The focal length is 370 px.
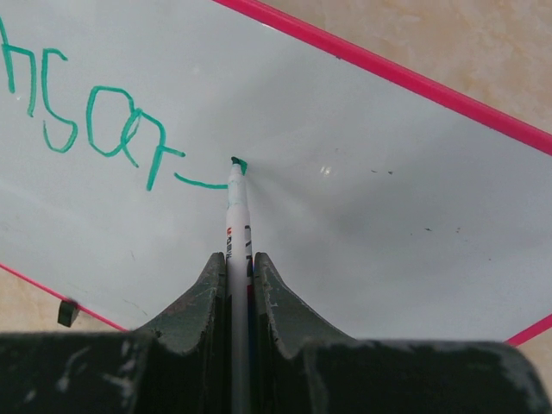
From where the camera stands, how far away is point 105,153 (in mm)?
207

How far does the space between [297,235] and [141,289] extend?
0.143m

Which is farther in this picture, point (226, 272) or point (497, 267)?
point (497, 267)

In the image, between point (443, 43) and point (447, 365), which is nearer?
point (447, 365)

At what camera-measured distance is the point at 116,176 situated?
21.5 cm

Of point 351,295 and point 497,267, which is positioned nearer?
point 497,267

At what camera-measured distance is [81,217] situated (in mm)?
251

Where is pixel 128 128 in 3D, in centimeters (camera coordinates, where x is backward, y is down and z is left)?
(-19.4, -4.2, 7.9)

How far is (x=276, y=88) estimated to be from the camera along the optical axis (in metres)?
0.166

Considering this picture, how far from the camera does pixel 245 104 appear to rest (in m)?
0.174

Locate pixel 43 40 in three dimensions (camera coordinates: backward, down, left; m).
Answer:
(-0.174, -0.082, 0.114)

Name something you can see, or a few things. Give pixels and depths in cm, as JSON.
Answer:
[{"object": "looping green handwritten letters", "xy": [60, 112], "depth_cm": 19.9}]

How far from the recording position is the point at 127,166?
20.8 cm

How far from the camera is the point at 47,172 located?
23.3 cm

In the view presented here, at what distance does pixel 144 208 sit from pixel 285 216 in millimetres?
87

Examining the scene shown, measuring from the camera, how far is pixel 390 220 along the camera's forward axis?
19.4 cm

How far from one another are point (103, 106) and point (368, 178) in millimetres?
140

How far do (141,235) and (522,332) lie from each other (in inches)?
9.13
